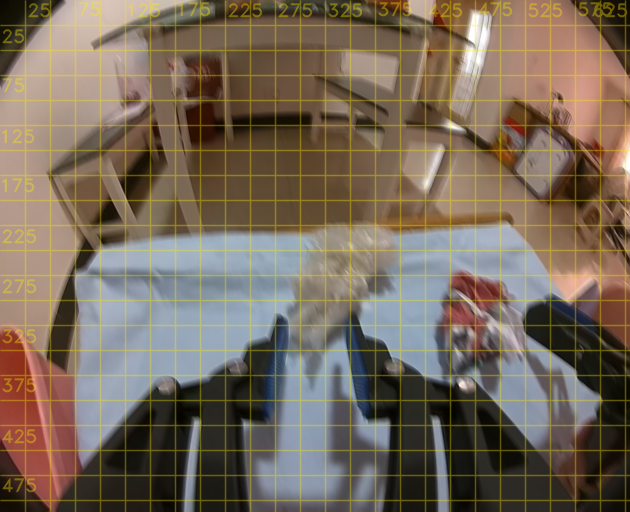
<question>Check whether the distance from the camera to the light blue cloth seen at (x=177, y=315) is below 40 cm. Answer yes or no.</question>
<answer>Yes.</answer>
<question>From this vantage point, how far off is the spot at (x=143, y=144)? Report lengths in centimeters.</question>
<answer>113.3 cm.</answer>
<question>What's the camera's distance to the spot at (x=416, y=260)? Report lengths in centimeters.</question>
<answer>20.3 cm.</answer>
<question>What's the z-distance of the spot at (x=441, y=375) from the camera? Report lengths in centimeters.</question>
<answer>14.3 cm.</answer>
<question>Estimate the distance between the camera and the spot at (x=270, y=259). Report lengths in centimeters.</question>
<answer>18.3 cm.</answer>
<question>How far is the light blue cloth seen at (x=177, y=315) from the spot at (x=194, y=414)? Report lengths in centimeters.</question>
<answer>10.9 cm.</answer>
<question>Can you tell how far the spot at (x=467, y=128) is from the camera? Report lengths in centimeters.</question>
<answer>209.3 cm.</answer>
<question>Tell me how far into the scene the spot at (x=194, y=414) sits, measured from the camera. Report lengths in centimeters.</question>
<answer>6.2 cm.</answer>
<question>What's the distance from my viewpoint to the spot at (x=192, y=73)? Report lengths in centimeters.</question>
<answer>90.4 cm.</answer>
